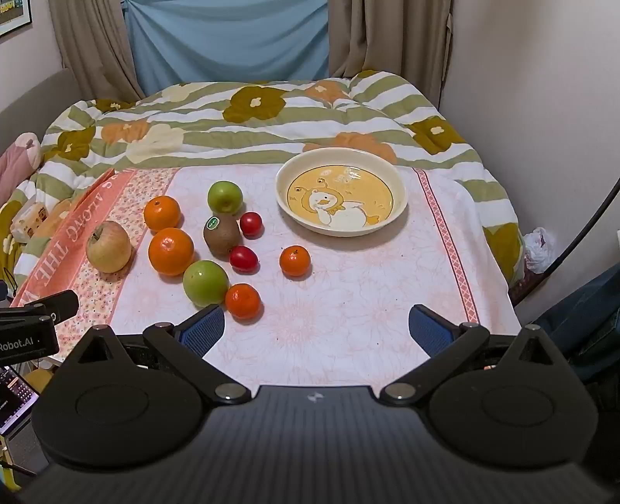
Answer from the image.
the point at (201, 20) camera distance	114.7 cm
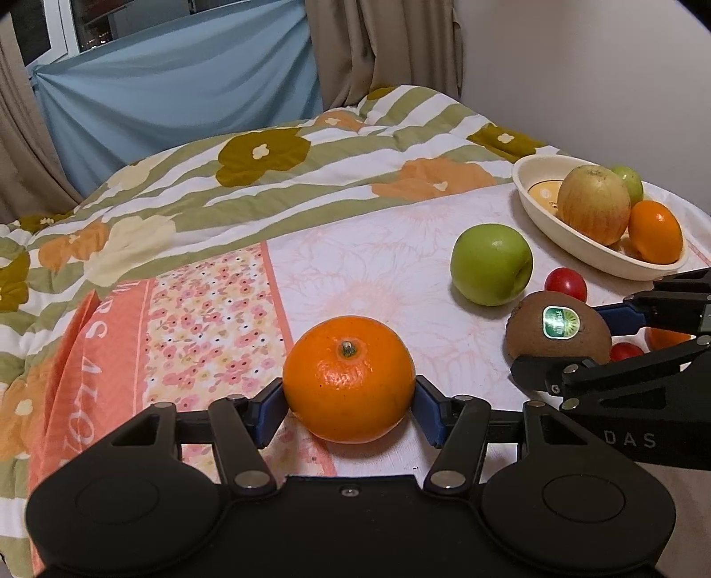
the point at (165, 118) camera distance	102.9 cm
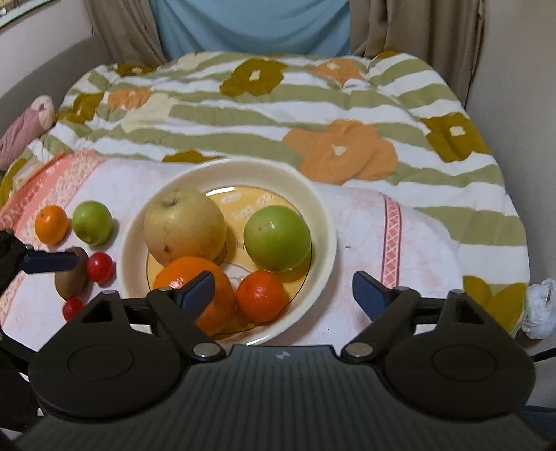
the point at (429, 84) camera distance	70.9 cm
